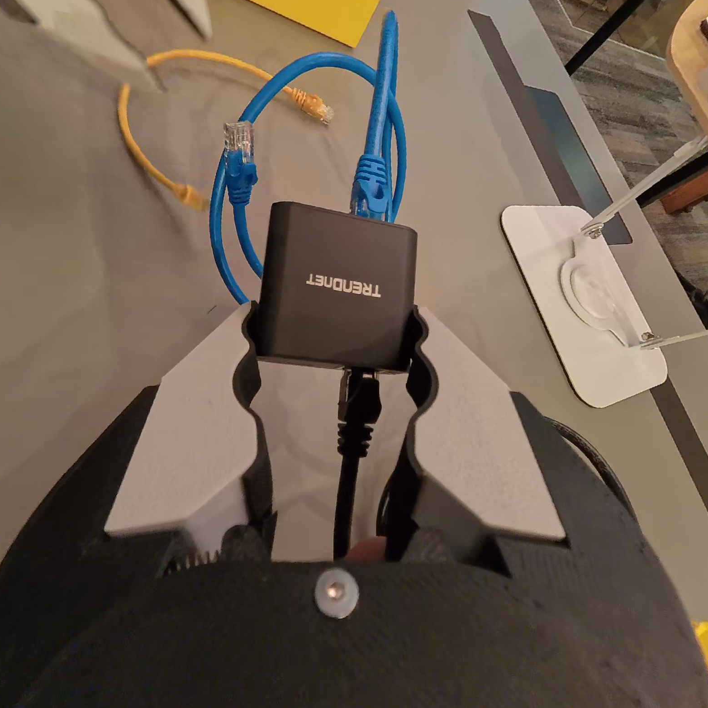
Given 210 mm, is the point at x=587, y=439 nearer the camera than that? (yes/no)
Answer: no
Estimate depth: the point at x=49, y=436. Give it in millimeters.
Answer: 178
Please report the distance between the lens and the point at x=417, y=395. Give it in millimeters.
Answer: 110
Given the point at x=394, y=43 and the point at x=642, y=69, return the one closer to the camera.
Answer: point at x=394, y=43
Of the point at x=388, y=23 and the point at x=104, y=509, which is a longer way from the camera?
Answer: point at x=388, y=23
